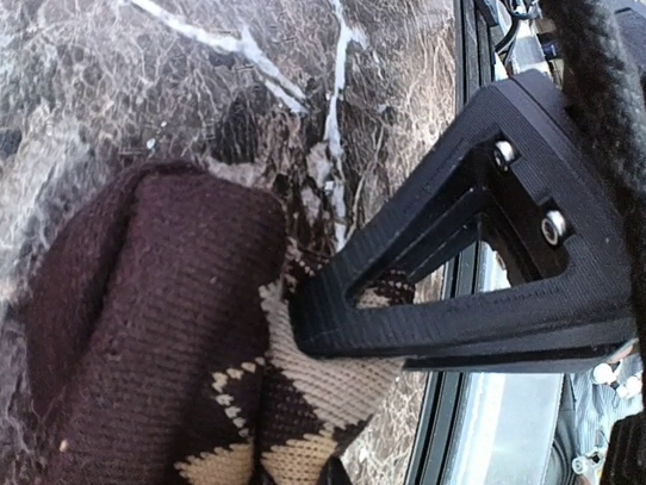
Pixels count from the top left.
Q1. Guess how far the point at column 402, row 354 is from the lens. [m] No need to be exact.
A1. 0.08

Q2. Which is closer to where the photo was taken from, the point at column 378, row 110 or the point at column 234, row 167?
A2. point at column 234, row 167

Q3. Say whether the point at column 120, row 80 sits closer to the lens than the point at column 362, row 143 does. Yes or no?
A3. yes

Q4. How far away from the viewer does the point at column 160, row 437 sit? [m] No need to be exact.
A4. 0.06

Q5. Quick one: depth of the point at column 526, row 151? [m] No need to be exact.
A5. 0.08

